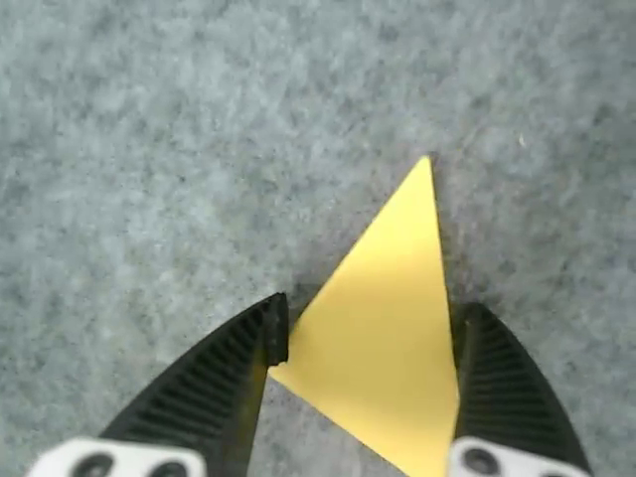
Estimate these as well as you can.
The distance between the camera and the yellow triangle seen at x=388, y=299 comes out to 115 millimetres.
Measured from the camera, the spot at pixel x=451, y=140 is 115 millimetres away.
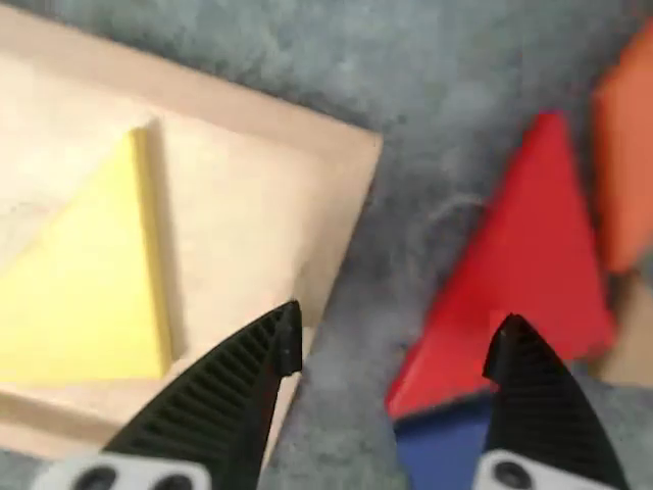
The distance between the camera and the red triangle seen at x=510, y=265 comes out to 131 millimetres.
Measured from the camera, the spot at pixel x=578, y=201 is 127 millimetres away.
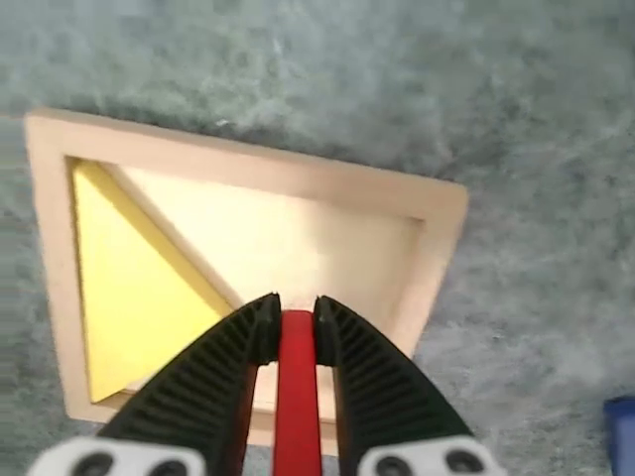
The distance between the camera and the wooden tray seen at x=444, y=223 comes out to 133 millimetres.
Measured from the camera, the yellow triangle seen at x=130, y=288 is 144 millimetres away.
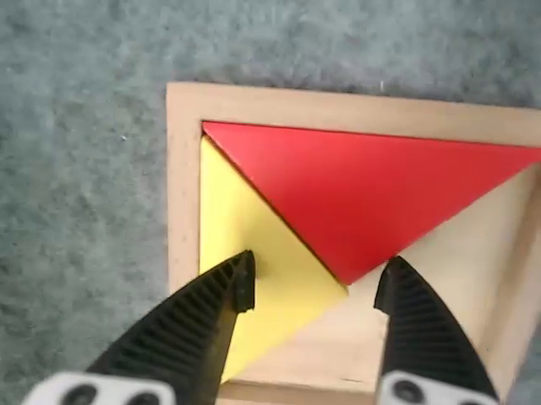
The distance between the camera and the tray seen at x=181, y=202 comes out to 120 millimetres.
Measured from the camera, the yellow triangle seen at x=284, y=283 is 129 millimetres away.
